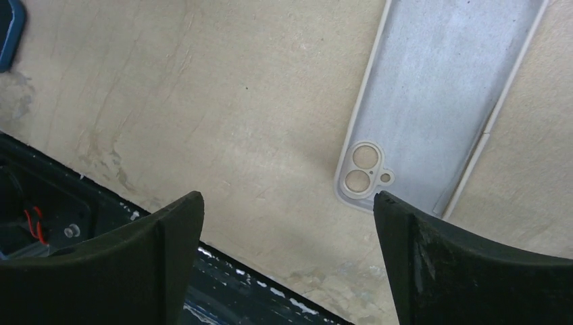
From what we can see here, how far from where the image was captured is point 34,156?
0.928ft

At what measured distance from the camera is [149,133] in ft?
0.79

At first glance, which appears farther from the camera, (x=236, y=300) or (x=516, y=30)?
(x=236, y=300)

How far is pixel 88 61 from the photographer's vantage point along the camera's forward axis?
0.24m

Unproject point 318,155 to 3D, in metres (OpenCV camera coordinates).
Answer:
(0.018, -0.008, 0.205)

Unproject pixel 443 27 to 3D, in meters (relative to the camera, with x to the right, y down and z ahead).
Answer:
(0.086, -0.079, 0.164)

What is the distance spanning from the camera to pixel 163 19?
21.1 centimetres

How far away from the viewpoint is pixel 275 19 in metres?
0.19

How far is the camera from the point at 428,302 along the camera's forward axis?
3.63 inches

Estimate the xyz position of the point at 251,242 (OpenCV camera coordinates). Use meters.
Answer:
(-0.033, 0.061, 0.241)

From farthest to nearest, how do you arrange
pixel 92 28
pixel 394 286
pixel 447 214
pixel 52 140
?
pixel 52 140 → pixel 92 28 → pixel 447 214 → pixel 394 286

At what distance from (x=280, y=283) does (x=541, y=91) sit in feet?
0.72

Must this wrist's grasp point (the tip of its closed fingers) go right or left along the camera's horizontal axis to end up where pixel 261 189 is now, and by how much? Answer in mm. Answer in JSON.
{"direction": "left", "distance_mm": 22}

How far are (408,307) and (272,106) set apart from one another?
0.482 feet

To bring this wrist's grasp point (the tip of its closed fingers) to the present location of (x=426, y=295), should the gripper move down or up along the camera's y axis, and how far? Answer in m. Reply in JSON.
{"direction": "down", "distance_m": 0.026}

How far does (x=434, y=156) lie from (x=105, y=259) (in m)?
0.18

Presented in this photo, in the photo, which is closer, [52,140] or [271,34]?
[271,34]

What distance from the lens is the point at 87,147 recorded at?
10.43 inches

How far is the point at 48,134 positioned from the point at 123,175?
0.289ft

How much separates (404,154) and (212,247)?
0.17 metres

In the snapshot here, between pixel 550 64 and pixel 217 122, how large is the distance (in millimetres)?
207

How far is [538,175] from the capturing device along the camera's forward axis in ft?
0.56

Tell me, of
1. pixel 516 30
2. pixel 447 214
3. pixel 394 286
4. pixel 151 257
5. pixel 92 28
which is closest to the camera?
pixel 151 257

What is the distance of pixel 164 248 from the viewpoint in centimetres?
10.3

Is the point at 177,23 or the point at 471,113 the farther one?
the point at 177,23

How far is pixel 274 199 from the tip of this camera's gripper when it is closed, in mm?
76

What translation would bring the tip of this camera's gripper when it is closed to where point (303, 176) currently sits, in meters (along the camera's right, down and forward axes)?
(0.010, -0.009, 0.063)
